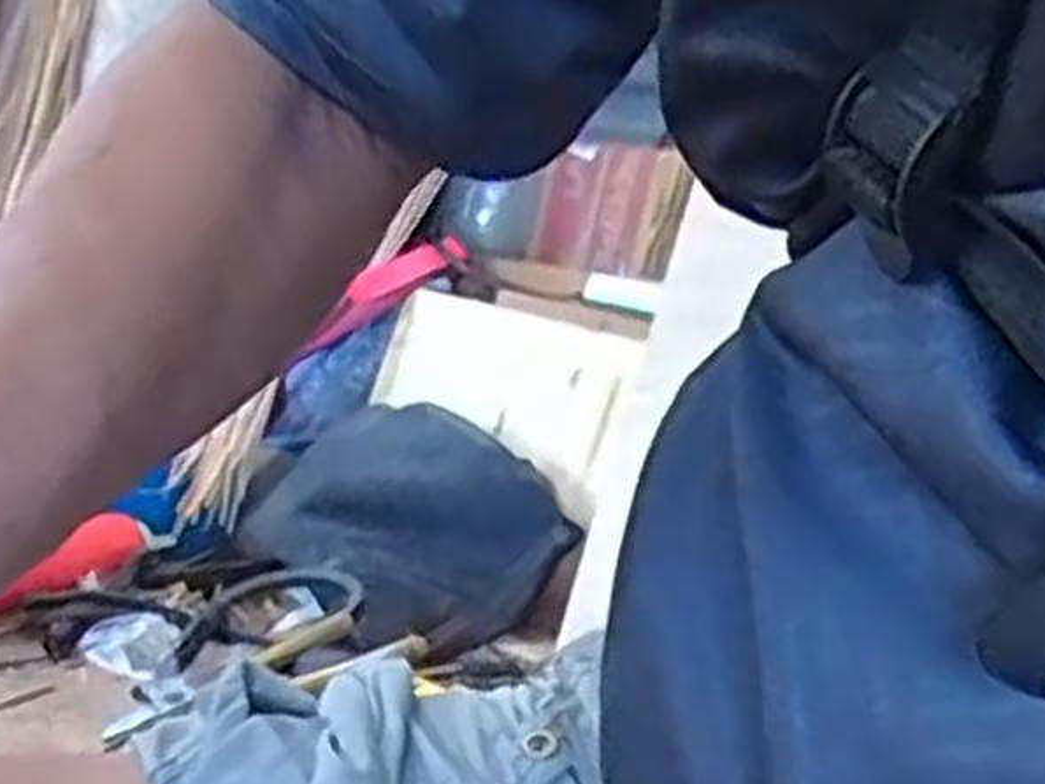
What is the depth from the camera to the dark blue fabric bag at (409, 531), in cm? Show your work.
Edge pixels: (311, 443), (523, 619)
Physical size across the view ≈ 19.3 cm
Size in the image = √((523 - 311)² + (619 - 443)²) = 276 px
Focal length ≈ 1300 px
Distance = focal length · physical size / size in the image = 1300 · 19.3 / 276 = 90.9 cm
